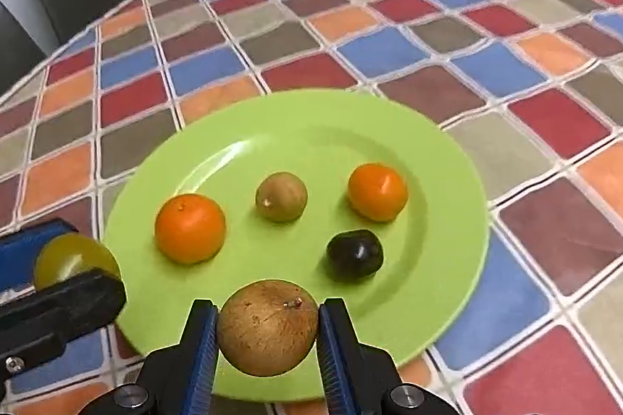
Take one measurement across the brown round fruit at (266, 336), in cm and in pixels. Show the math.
Physical size ≈ 2.6 cm
Edge pixels: (266, 280), (266, 376)
Apparent size = 376 - 280 = 96 px
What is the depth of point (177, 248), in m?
0.235
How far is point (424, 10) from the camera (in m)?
0.433
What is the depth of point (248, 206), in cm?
27.4
